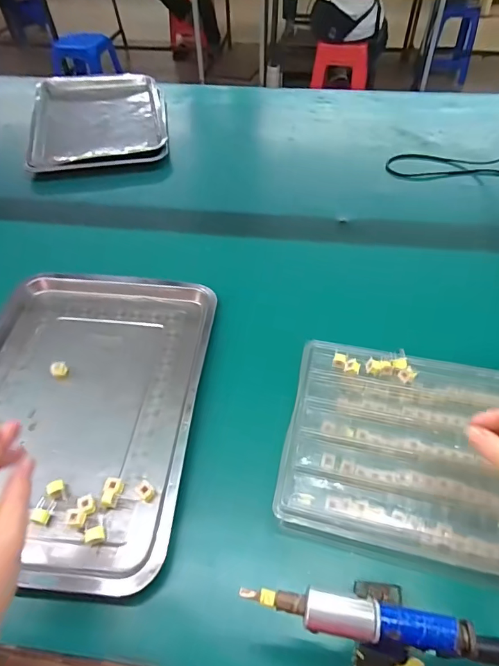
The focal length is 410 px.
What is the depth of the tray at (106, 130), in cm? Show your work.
Opposite edges: (30, 127), (166, 113)
Physical span ~ 30.8 cm
Span in the image = sqrt((166 - 30)**2 + (127 - 113)**2) = 137 px
Distance from the camera = focal length * physical span / span in the image = 410 * 30.8 / 137 = 92.2 cm
